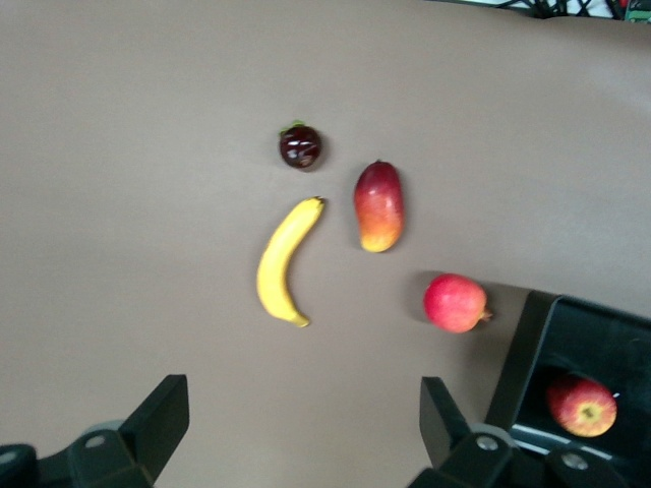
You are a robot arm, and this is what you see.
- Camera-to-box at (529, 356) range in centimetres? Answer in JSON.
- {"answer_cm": 47.4}
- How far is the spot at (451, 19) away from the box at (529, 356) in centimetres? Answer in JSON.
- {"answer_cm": 45.6}
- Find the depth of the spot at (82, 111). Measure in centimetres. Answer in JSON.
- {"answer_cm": 62.7}
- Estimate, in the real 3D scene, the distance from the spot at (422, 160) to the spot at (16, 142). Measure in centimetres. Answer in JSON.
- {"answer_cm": 65.7}
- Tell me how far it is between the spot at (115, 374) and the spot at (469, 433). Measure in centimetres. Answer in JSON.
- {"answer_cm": 68.7}
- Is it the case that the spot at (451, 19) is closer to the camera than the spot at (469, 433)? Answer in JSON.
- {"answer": false}
